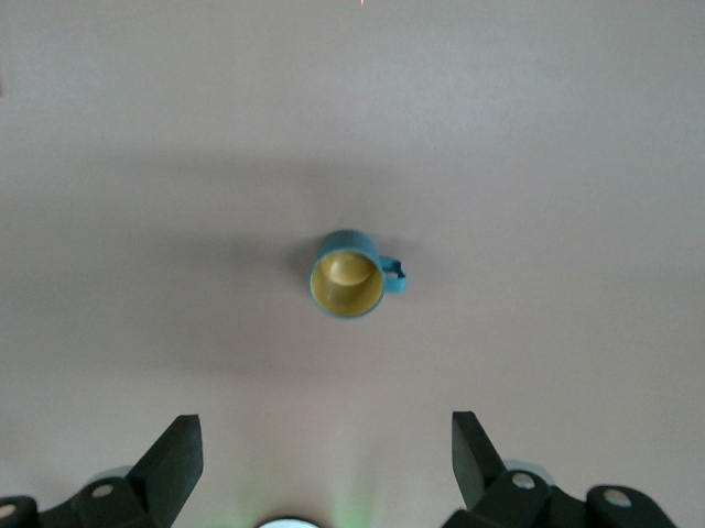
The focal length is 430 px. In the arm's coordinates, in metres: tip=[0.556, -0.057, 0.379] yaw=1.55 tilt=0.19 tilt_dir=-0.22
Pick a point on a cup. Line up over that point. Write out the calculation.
Cup: pixel (350, 279)
Spot straight below the gripper: (354, 223)
Offset right in the picture ≈ -0.006 m
Offset up in the picture ≈ -0.072 m
Picture right, in the arm's axes = (cos(yaw), sin(yaw)) = (cos(1.55), sin(1.55)) = (0.021, 1.000)
Picture up, in the arm's axes = (-sin(yaw), cos(yaw)) = (-1.000, 0.021)
Move = offset right × picture right + offset up × picture up = -0.006 × (0.021, 1.000) + (-0.072) × (-1.000, 0.021) = (0.072, -0.008) m
Target = tip + move = (0.556, -0.057) + (0.072, -0.008) = (0.628, -0.065) m
Length of the move = √(0.072² + (-0.008)²) = 0.072 m
Lined up already (within 0.02 m)? 0.072 ≥ 0.02, so no
